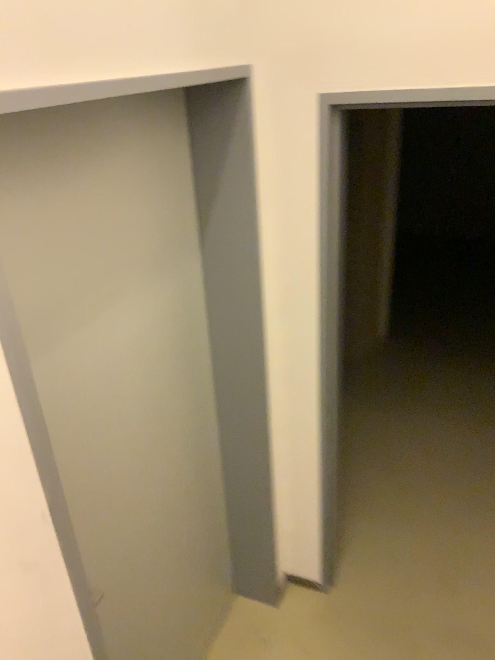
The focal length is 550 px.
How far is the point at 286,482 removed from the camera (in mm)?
2248

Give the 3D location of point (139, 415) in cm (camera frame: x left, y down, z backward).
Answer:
(30, 26, -153)

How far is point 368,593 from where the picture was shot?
7.93 feet

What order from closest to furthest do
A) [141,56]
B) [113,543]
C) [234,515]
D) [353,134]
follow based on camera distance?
[141,56]
[113,543]
[234,515]
[353,134]

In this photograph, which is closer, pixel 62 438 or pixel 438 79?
pixel 62 438

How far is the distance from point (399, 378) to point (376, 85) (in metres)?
2.79

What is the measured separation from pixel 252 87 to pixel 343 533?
2.12m

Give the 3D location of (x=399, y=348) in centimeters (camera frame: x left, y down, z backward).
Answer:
(-121, 20, -435)

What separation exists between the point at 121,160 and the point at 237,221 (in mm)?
460

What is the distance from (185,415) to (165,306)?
0.41 meters

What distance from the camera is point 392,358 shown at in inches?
165

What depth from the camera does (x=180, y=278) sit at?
1.69 metres

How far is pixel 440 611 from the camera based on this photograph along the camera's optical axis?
2322 millimetres

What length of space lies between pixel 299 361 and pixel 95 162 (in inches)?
40.6

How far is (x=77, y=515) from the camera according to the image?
1405 millimetres

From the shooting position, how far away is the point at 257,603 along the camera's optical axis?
2.34 meters

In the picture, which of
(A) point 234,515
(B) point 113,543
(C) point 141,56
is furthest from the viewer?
(A) point 234,515

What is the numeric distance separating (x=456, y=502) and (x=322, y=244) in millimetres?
1834

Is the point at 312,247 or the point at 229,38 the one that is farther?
the point at 312,247

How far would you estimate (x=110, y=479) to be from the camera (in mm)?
1472

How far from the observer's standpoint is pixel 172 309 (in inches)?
64.5

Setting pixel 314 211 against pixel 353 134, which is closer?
pixel 314 211

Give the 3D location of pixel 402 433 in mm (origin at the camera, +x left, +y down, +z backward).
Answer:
(-967, 685, -3428)
